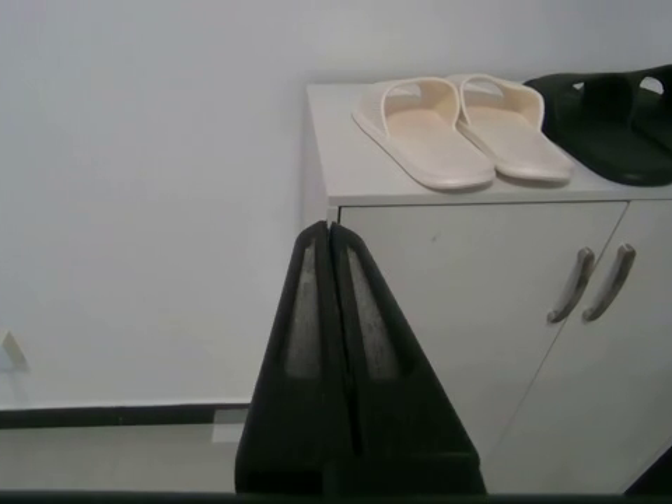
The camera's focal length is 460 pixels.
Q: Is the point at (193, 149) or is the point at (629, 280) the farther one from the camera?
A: The farther one is the point at (193, 149).
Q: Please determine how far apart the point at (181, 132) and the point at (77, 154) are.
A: It comes to 0.124 m.
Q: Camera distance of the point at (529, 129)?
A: 0.378 m from the camera.
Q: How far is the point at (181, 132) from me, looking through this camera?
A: Approximately 0.500 m.
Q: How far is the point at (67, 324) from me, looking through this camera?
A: 0.640 m.
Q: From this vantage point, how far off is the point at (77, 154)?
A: About 0.496 m.
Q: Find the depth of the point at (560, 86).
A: 0.412 m.
